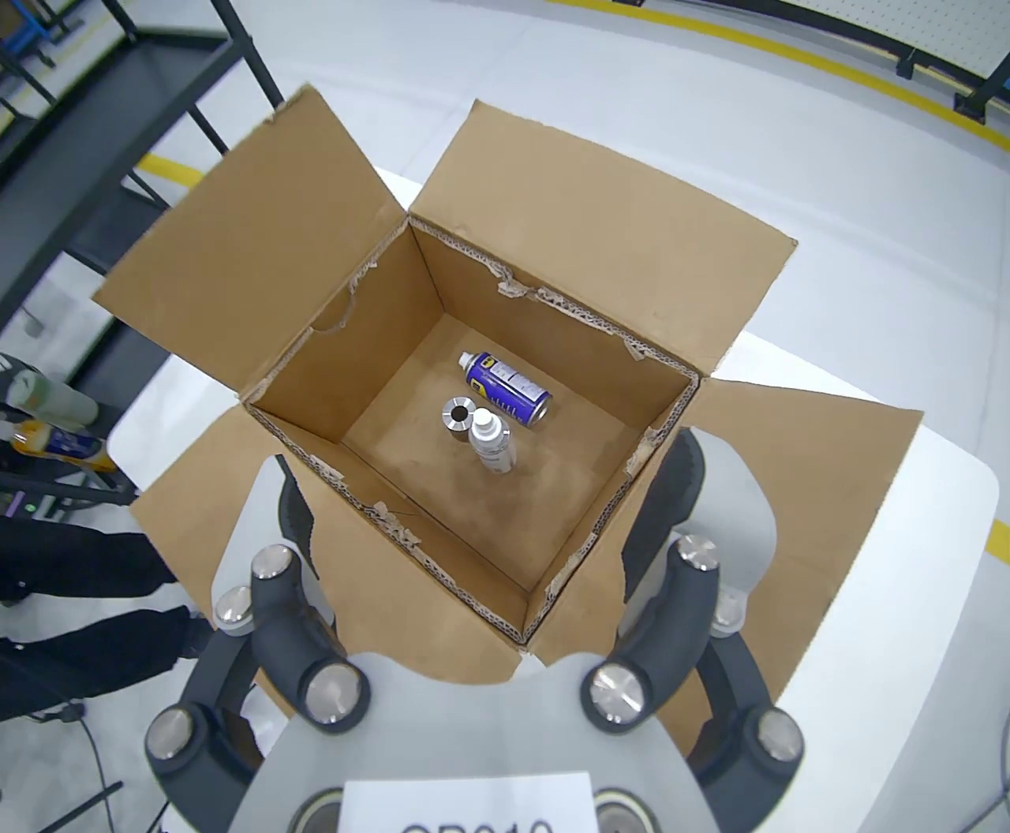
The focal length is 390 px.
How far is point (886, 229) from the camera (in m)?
1.147
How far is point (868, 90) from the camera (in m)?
1.325
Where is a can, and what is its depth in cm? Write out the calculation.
Position in the image: (505, 389)
Opposite edges: (459, 357), (544, 414)
Size in pixels = √((544 − 459)² + (414 − 357)²) = 102 px
True size ≈ 11.8 cm
Distance = focal length × true size ÷ size in pixels = 390 × 11.8 ÷ 102 = 45.1 cm
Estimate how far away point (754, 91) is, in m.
1.387
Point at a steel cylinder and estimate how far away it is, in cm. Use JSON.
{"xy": [460, 414], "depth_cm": 41.5}
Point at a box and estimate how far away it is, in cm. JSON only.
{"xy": [552, 261], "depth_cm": 31.6}
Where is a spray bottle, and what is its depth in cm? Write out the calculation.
Position in the image: (491, 442)
Opposite edges: (473, 447), (511, 434)
Size in pixels = √((511 − 473)² + (447 − 434)²) = 40 px
True size ≈ 3.6 cm
Distance = focal length × true size ÷ size in pixels = 390 × 3.6 ÷ 40 = 35.1 cm
